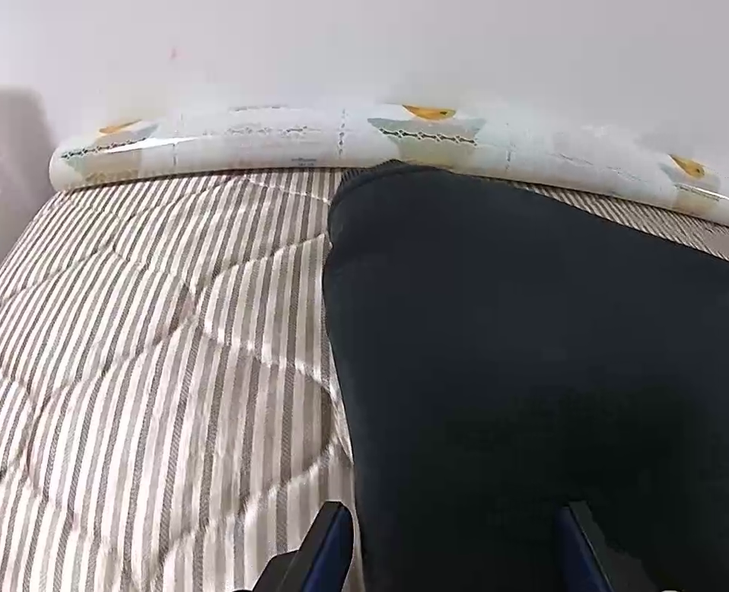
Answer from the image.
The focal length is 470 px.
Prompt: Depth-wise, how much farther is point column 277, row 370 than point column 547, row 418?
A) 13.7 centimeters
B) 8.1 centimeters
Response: B

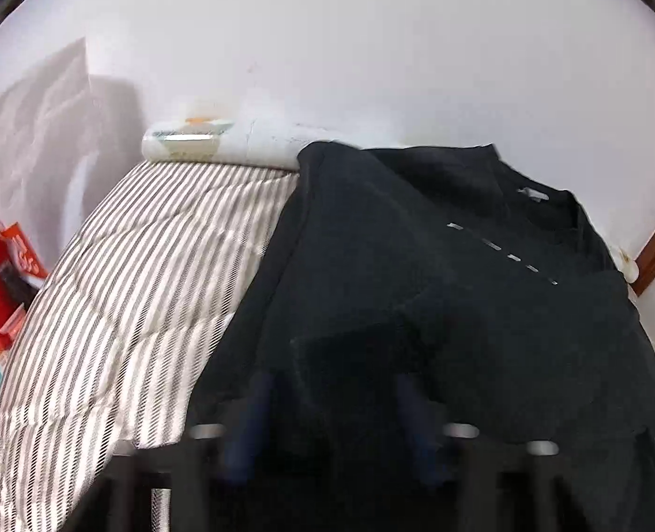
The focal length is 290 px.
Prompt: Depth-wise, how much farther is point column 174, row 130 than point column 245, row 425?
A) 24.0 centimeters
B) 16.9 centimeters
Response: B

